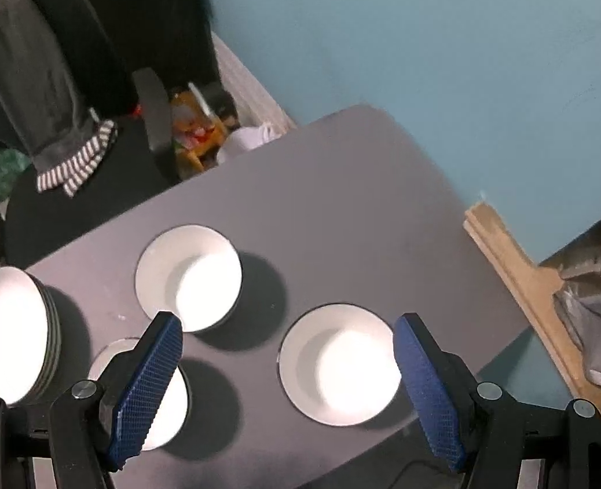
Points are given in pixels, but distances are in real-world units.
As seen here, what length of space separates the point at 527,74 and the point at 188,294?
39.1cm

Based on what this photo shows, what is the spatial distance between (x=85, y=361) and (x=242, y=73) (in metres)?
0.875

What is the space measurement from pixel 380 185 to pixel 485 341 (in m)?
0.222

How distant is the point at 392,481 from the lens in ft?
2.760

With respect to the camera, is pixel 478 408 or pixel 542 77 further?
pixel 542 77

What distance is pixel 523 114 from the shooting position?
0.859ft

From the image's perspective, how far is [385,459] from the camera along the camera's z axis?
870 millimetres

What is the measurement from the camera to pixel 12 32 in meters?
0.465

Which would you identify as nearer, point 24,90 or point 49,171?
point 24,90

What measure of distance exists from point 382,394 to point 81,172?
2.485ft

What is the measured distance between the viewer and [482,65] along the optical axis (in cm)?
27.4

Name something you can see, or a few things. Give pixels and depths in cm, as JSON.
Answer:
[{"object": "plates", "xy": [5, 336], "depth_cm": 33.0}]

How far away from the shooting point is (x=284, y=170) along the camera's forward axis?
0.433 m

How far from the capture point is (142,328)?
357mm

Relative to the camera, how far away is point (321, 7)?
444 mm

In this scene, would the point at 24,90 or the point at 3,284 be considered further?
the point at 24,90

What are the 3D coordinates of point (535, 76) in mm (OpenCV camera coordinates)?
(199, -137, 226)

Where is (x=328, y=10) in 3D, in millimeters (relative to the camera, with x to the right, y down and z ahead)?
(43, -338, 437)
